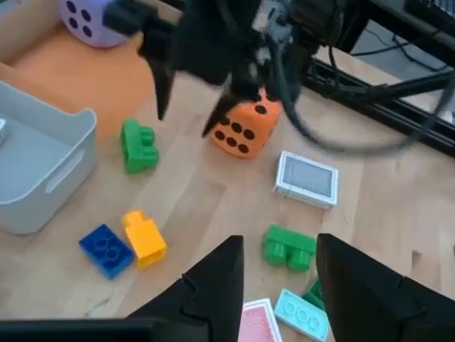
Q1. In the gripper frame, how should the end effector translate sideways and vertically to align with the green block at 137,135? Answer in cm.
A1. left: 14.8 / down: 3.0

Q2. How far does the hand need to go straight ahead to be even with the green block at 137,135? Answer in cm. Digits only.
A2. 32.3

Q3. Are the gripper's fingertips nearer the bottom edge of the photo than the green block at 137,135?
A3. yes

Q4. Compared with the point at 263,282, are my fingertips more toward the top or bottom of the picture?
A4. top

